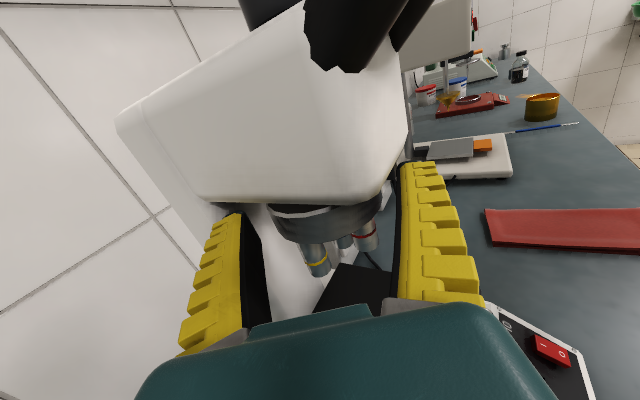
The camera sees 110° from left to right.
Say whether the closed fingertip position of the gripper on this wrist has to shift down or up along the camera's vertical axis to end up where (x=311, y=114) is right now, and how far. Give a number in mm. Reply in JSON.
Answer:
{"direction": "up", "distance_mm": 32}

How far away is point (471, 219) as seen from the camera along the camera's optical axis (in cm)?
45.9

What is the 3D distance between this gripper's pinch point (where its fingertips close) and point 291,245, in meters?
0.090

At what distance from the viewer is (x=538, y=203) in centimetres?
44.0

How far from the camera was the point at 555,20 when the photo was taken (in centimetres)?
155.0

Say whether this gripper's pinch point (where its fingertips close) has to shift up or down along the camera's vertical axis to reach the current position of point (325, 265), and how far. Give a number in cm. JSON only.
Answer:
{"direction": "down", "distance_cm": 3.7}

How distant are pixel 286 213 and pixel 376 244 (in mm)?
61

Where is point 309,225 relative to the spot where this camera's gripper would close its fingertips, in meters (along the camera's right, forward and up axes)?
(-0.007, -0.031, -0.007)

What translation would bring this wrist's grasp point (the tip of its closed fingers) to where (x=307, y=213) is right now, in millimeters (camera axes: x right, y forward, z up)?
(-8, -33, -1)

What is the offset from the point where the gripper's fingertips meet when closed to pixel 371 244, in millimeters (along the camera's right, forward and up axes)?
(29, -4, -21)

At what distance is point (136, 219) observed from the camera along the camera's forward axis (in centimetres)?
31.3

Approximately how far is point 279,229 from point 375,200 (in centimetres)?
5.5

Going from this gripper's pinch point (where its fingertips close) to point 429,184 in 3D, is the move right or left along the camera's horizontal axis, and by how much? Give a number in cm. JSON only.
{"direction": "right", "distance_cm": 4.6}

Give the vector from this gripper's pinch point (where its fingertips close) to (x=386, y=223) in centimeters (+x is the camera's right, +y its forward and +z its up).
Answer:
(15.3, 39.0, -4.9)

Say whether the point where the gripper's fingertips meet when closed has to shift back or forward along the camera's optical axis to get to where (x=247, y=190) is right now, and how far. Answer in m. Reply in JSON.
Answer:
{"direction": "back", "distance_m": 0.027}

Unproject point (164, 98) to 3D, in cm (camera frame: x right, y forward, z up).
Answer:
(-7.2, 10.6, 4.7)

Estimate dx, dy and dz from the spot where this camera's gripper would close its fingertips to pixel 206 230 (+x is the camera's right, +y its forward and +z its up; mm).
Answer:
(-86, 28, -17)

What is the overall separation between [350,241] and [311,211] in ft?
0.259

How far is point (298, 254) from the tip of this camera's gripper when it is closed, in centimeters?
10.1

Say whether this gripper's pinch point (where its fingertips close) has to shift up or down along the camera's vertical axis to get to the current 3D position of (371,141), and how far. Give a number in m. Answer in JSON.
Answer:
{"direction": "up", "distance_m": 0.025}
